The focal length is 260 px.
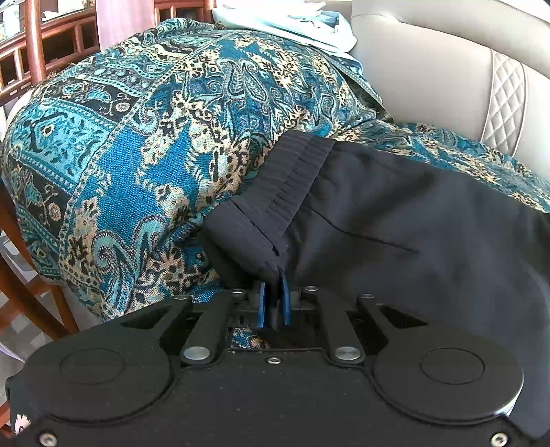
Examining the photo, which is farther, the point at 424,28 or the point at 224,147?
the point at 424,28

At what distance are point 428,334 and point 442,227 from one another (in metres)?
0.136

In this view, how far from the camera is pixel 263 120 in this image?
0.263 metres

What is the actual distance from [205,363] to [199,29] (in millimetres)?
473

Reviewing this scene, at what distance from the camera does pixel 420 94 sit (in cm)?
40.9

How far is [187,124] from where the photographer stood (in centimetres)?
20.3

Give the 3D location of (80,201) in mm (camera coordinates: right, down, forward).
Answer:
(-136, -11, 143)

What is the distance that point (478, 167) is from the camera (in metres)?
0.290

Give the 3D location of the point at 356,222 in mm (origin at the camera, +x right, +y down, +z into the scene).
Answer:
(60, 4, 180)

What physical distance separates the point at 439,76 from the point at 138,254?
1.838 feet

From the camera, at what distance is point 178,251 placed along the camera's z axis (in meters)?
0.188

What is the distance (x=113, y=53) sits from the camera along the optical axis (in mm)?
205

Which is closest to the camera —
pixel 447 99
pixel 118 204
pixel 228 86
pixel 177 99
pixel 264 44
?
pixel 118 204

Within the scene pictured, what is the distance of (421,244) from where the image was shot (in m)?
0.161

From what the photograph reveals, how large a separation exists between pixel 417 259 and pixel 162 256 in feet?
0.595

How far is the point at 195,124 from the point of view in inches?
8.14

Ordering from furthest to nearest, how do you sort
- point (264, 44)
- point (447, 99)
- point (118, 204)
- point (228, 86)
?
point (447, 99) → point (264, 44) → point (228, 86) → point (118, 204)

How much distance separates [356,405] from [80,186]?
197 mm

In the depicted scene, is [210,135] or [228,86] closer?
[210,135]

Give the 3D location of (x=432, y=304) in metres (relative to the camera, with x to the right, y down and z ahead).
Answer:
(0.100, 0.055, 0.132)

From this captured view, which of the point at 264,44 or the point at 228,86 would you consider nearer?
the point at 228,86

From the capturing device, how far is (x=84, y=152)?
14.9cm

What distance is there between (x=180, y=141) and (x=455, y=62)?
520mm
